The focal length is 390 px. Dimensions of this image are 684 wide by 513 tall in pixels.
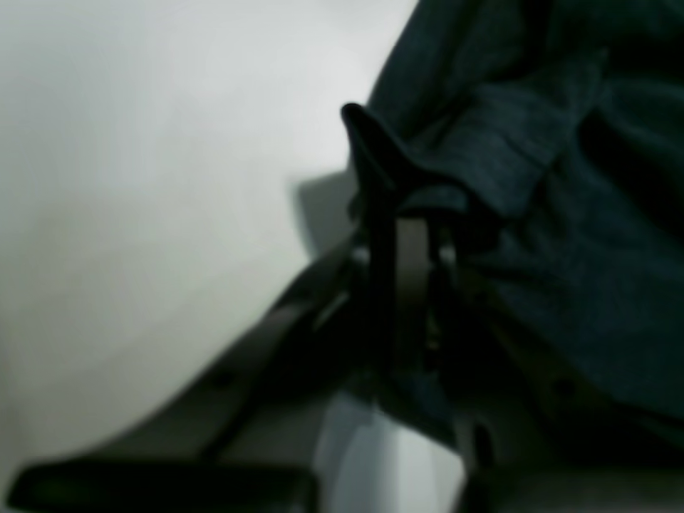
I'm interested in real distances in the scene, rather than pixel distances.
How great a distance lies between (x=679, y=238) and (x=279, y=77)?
170mm

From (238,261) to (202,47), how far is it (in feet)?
0.22

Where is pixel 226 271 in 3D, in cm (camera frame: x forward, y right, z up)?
(11.4, -3.2, -0.4)

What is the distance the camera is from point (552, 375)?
6.0 centimetres

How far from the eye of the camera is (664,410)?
13.1 cm

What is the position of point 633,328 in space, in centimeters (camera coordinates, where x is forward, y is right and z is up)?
(13.5, 11.2, -2.8)

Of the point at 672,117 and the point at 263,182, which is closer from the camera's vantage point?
the point at 263,182

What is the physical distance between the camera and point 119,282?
0.362 ft

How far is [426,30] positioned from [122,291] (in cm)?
13.0

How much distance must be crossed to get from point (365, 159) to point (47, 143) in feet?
0.28

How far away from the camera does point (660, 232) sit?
0.480 ft

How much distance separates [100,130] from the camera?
0.379ft

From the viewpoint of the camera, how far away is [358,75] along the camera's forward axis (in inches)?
5.08

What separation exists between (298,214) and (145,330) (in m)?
0.05

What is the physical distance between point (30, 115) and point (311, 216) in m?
0.08

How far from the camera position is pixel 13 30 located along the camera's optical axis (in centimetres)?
11.6

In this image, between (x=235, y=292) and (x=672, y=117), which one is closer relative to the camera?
(x=235, y=292)

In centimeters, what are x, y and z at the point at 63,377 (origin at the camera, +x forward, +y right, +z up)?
(10.5, -6.9, -3.0)

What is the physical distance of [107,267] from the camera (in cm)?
11.1

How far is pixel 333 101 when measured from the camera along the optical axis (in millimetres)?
126
